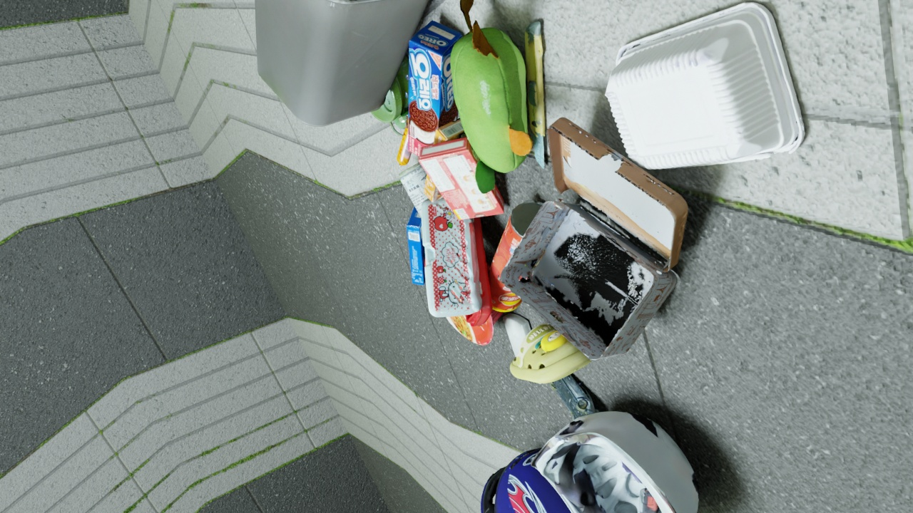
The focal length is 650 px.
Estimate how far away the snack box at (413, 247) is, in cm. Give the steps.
Edges: (412, 210), (419, 285)
Real span parallel to the image plane: about 13.9 cm
Apparent span = sqrt((419 - 412)^2 + (285 - 210)^2) = 75 px
Depth = focal length * real span / apparent span = 650 * 13.9 / 75 = 120.5 cm
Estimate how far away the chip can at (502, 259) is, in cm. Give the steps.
Edges: (522, 202), (499, 313)
Real span parallel to the image plane: about 16.9 cm
Apparent span = sqrt((522 - 499)^2 + (313 - 202)^2) = 113 px
Depth = focal length * real span / apparent span = 650 * 16.9 / 113 = 97.2 cm
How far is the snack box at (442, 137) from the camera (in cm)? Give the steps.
Edges: (458, 119), (428, 199)
Real span parallel to the image plane: about 12.7 cm
Apparent span = sqrt((458 - 428)^2 + (199 - 119)^2) = 85 px
Depth = focal length * real span / apparent span = 650 * 12.7 / 85 = 97.1 cm
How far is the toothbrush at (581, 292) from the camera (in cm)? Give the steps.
Edges: (545, 289), (628, 296)
Real span parallel to the image plane: about 11.9 cm
Apparent span = sqrt((628 - 545)^2 + (296 - 289)^2) = 83 px
Depth = focal length * real span / apparent span = 650 * 11.9 / 83 = 93.2 cm
